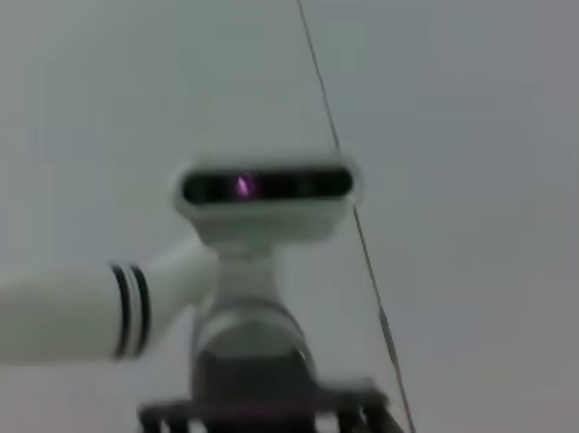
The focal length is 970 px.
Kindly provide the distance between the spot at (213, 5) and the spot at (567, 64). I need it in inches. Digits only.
11.9

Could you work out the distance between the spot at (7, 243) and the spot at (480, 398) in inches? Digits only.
16.4

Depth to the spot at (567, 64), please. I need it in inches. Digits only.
33.0

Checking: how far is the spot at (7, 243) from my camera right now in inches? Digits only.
31.3

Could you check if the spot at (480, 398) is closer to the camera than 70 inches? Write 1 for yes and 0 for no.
1

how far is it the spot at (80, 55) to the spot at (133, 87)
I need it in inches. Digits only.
2.0

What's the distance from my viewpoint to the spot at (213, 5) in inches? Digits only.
32.0

